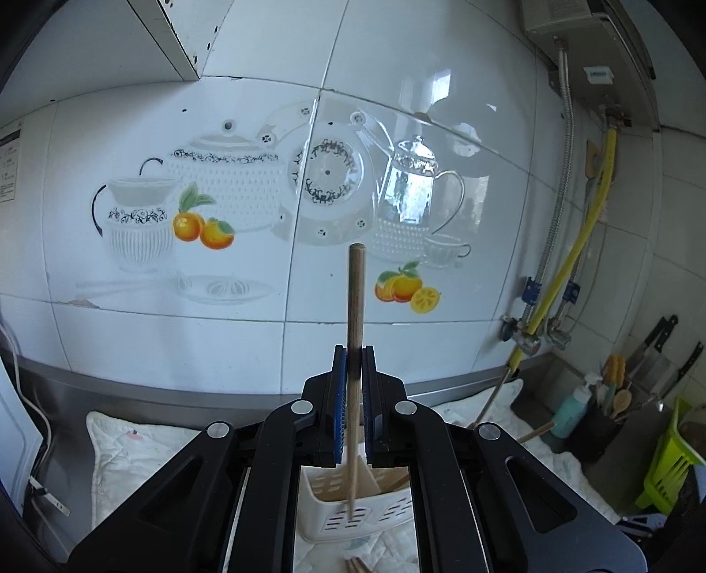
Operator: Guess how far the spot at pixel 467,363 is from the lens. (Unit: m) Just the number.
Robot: 0.436
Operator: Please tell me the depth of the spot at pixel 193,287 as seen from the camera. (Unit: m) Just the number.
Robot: 0.244
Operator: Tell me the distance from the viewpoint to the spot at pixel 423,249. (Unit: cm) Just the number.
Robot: 32.0
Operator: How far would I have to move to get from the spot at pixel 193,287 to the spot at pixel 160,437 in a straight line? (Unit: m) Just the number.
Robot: 0.215
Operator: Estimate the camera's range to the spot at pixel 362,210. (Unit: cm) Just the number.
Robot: 27.8
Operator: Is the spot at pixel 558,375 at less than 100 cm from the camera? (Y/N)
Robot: Y
